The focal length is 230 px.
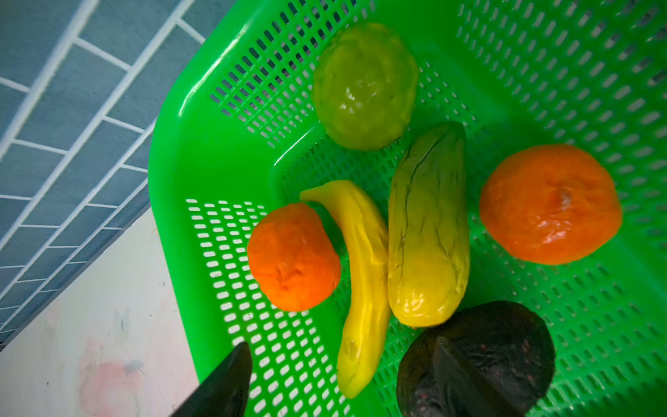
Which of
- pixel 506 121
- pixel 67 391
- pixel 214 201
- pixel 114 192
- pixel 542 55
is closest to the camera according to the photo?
pixel 542 55

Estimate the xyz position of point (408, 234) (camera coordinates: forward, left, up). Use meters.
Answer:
(0.140, -0.042, -0.009)

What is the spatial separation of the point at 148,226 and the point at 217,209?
0.751 feet

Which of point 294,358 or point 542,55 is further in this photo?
point 294,358

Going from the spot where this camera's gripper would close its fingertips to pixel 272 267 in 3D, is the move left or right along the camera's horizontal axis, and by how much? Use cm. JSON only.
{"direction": "left", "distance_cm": 3.9}

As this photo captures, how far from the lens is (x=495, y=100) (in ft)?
0.545

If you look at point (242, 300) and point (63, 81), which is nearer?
point (242, 300)

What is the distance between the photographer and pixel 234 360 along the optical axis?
0.265ft

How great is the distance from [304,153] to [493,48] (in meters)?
0.161

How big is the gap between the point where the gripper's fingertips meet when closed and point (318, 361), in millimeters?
102

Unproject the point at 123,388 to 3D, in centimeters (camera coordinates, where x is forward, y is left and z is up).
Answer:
(32.8, 30.3, -22.5)

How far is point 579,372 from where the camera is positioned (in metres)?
0.141

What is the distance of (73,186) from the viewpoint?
0.289 metres

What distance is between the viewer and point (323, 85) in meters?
0.146

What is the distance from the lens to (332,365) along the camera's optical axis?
0.607 ft

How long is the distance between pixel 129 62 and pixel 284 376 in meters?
0.276

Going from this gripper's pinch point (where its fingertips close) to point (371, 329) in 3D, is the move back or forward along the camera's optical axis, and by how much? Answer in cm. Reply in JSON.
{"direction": "forward", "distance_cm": 6.7}

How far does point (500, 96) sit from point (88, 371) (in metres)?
0.627

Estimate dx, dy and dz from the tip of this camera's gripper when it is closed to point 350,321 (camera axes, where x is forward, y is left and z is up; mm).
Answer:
(71, -9, -18)

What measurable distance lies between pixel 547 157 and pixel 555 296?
85 mm

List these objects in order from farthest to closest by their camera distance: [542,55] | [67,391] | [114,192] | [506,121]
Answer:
[67,391]
[114,192]
[506,121]
[542,55]

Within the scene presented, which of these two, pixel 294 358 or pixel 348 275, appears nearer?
pixel 294 358

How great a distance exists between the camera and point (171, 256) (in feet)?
0.505

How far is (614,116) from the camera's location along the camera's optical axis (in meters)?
0.113

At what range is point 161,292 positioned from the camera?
0.312 meters

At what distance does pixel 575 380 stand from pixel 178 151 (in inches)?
11.80

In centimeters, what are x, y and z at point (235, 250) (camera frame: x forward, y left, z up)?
(18.1, 8.0, -2.4)
